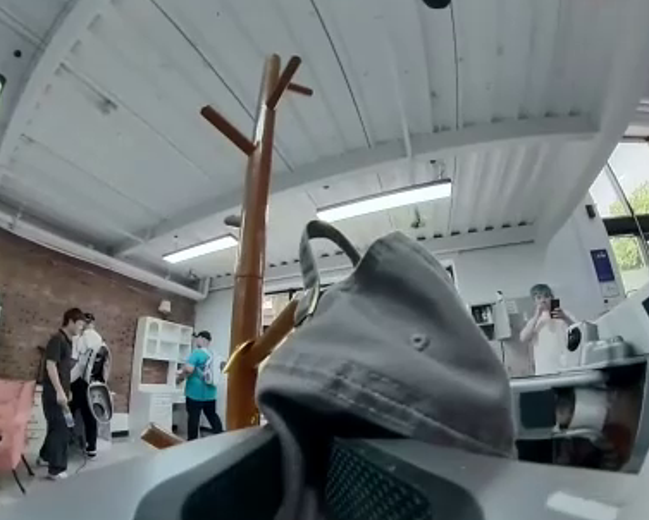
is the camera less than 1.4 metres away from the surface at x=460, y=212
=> no
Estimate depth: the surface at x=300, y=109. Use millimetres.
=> 1846 millimetres
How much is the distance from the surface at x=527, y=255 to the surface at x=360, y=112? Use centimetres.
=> 302.2 centimetres
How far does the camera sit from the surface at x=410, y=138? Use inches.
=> 82.8 inches
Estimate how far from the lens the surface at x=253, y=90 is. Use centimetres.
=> 166.2 centimetres
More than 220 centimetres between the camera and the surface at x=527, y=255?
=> yes
